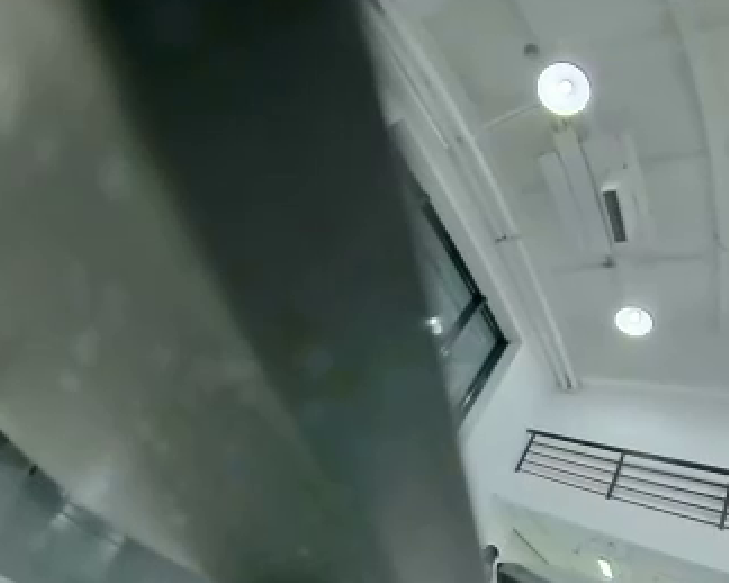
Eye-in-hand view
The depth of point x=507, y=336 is 4.82 m.
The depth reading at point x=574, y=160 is 3.39 m.
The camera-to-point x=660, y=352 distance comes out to 3.95 m.
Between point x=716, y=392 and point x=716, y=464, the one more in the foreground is point x=716, y=464.
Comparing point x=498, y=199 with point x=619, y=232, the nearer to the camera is point x=619, y=232.
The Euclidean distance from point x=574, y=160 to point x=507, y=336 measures 2.61 m.
